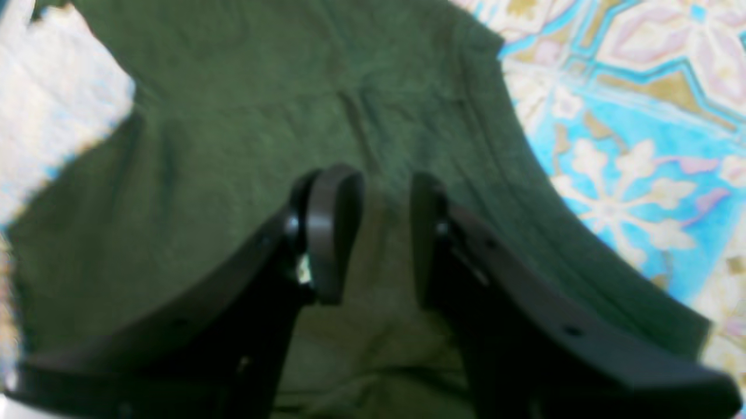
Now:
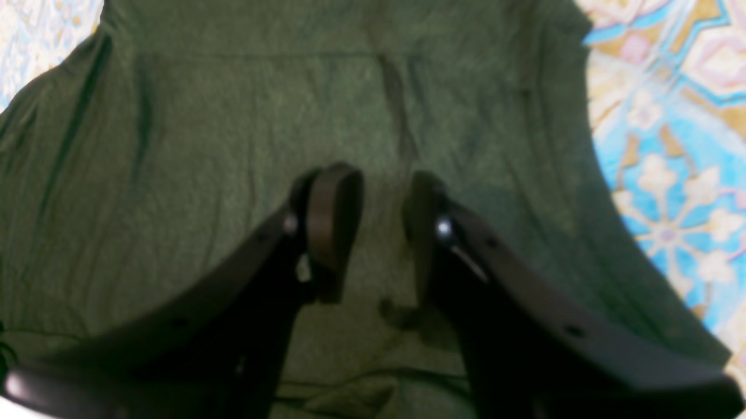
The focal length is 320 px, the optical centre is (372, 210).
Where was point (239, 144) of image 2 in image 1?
[239, 182]
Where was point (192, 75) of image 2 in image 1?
[201, 131]
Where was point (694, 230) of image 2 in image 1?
[637, 202]
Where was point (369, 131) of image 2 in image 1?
[339, 156]
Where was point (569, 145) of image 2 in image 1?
[506, 142]
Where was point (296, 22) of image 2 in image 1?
[275, 76]
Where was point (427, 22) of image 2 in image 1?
[375, 59]
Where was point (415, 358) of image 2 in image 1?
[400, 357]
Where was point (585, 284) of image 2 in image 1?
[542, 267]
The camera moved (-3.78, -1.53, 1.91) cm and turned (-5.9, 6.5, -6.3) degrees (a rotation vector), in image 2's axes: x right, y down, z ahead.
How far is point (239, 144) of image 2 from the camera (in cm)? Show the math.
In image 1: (239, 182)
Lens distortion: small
Without the rotation = (239, 182) rotated by (5.9, -6.5, 6.3) degrees = (197, 128)
Disparity in x = 197 - 239 = -42 px
Pixels from centre = 197 - 372 = -175 px
Depth = (focal length · move right - pixels from centre · move ahead) / disparity = (320 · (-3.78) - (-175) · 1.91) / (-42) = (-1209.6 - (-334.25)) / (-42) = -875.35 / (-42) = 20.8 cm
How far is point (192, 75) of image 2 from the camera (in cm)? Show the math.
In image 1: (201, 131)
Lens distortion: small
Without the rotation = (201, 131) rotated by (5.9, -6.5, 6.3) degrees = (157, 65)
Disparity in x = 157 - 192 = -35 px
Pixels from centre = 157 - 372 = -215 px
Depth = (focal length · move right - pixels from centre · move ahead) / disparity = (320 · (-3.78) - (-215) · 1.91) / (-35) = (-1209.6 - (-410.65)) / (-35) = -798.95 / (-35) = 22.8 cm
